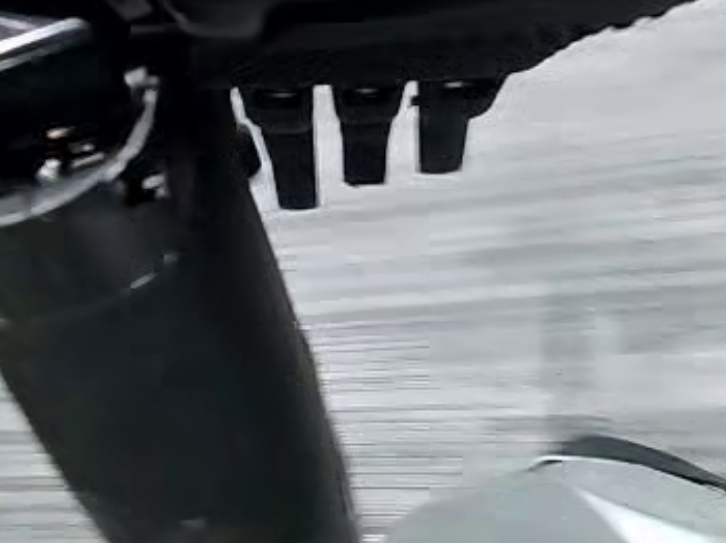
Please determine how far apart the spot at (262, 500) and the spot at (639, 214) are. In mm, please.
613
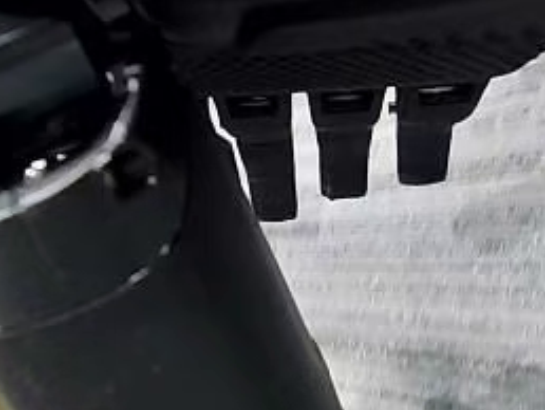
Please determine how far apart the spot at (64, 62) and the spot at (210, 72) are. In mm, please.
16
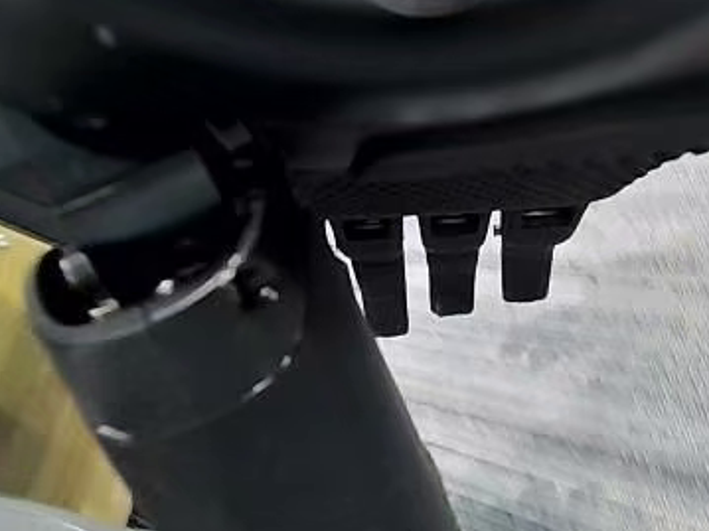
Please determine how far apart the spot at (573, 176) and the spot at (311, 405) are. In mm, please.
39
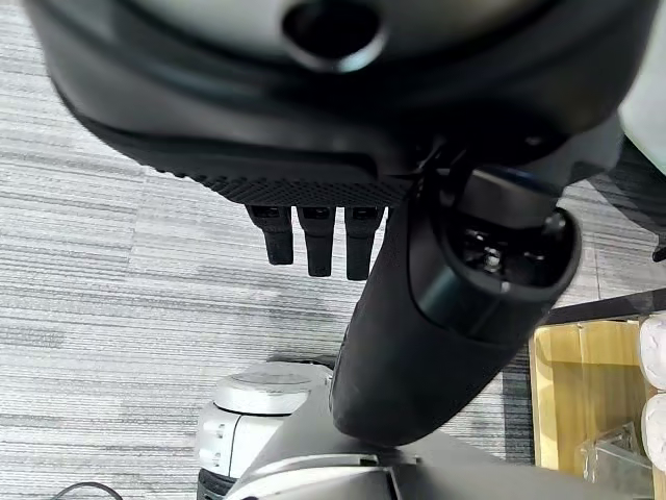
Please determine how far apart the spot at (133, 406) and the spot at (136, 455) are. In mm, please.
69
